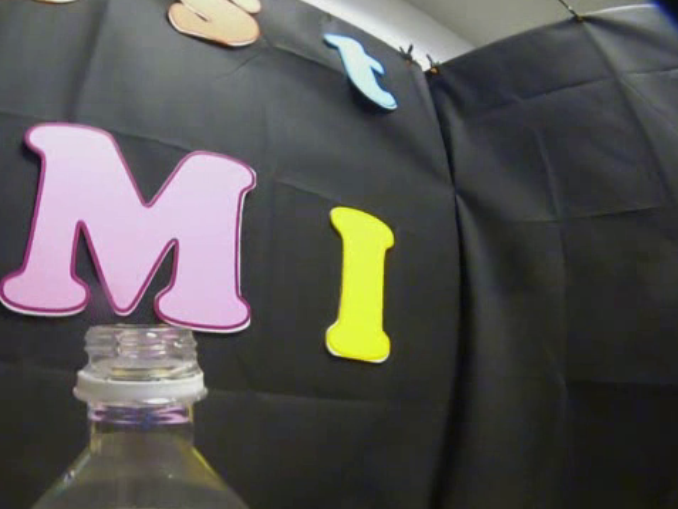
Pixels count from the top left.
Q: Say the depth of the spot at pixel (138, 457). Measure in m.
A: 0.089 m
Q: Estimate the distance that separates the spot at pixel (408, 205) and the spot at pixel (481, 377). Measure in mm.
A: 458 mm
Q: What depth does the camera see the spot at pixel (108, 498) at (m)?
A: 0.079 m
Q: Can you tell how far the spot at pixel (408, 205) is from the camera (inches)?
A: 40.2 in
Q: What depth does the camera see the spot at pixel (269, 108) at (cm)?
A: 80.8 cm
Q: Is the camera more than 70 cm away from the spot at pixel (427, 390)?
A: Yes
